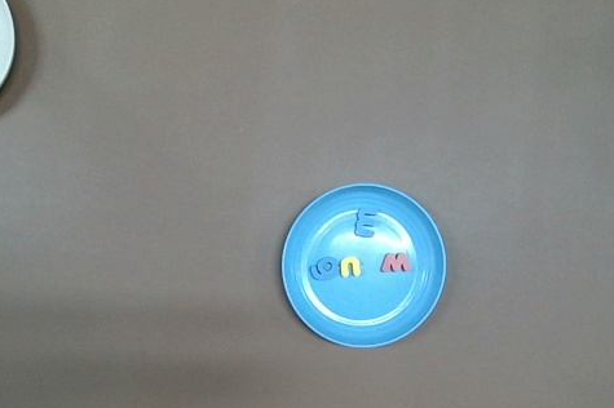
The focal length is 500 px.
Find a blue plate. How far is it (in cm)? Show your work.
Pixel: (363, 256)
Endpoints: (282, 265), (445, 265)
Apparent span = 445 − 282 = 163 px
Real span ≈ 19.7 cm
Depth = focal length × real span / apparent span = 500 × 19.7 / 163 = 60.4 cm
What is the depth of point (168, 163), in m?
0.62
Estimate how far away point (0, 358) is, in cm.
62.6
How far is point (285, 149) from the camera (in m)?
0.62
